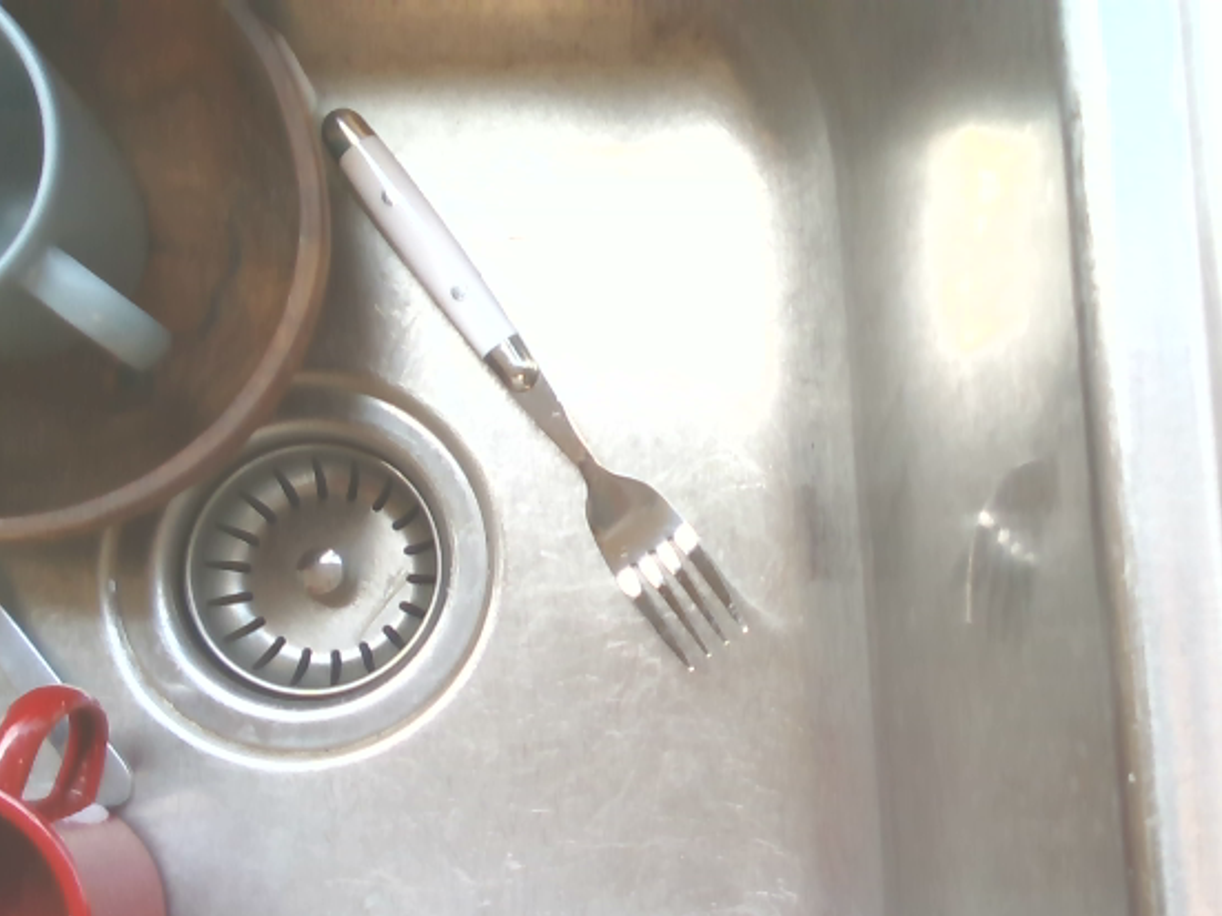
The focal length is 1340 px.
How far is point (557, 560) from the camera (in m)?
0.406
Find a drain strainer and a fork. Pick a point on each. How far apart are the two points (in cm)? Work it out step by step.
Drain strainer: pixel (313, 553), depth ~ 41.0 cm
Fork: pixel (653, 548), depth ~ 40.5 cm
Difference in the image plane ~ 10.3 cm
Depth difference = 41.0 - 40.5 = 0.5 cm
Straight-line distance = sqrt(difference in the image plane**2 + depth difference**2) = sqrt(10.3**2 + 0.5**2) = 10.3 cm
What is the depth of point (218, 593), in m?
0.409
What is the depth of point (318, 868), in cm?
39.8
